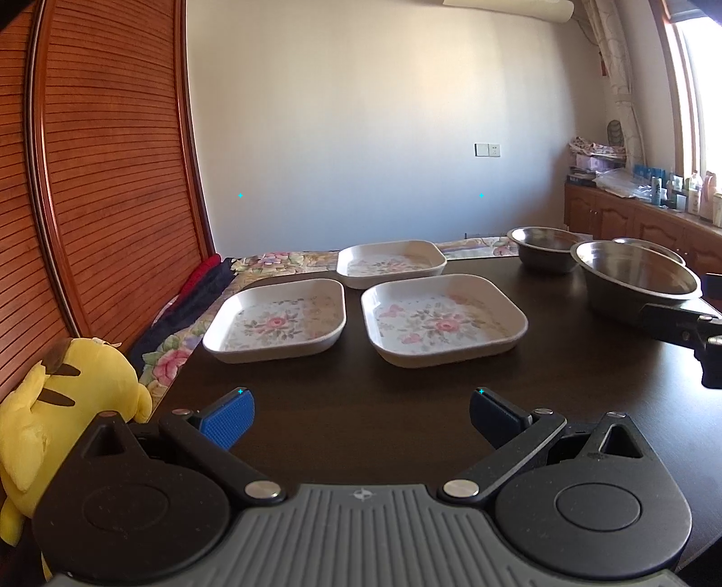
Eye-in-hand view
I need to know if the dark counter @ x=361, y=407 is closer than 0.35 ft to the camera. No.
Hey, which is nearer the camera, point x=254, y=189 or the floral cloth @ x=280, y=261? The floral cloth @ x=280, y=261.
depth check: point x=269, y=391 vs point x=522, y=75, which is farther Point x=522, y=75.
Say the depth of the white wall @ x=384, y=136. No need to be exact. 6 ft.
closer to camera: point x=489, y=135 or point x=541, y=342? Point x=541, y=342.
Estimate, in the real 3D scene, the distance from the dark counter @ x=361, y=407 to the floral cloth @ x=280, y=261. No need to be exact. 4 ft.
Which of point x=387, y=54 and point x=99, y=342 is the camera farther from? Point x=387, y=54.
